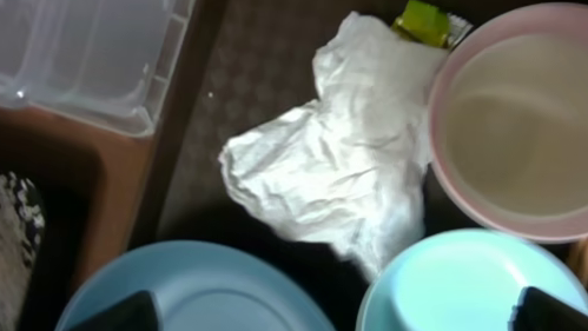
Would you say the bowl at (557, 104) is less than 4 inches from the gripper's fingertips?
no

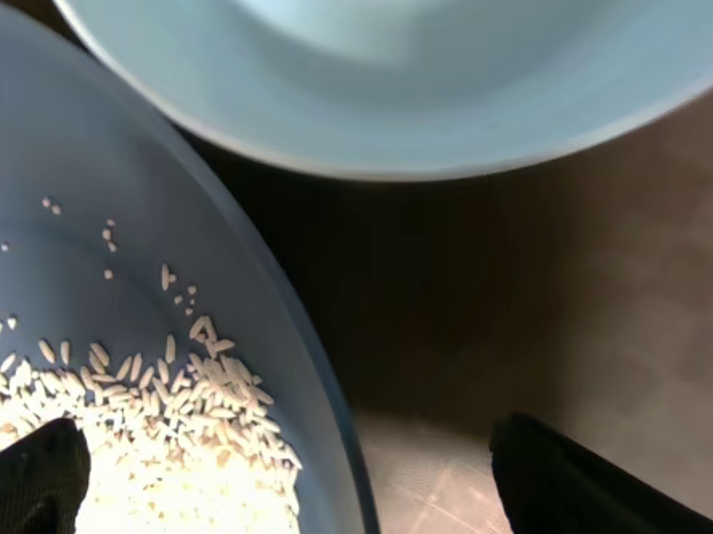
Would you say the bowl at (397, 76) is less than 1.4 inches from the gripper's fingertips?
no

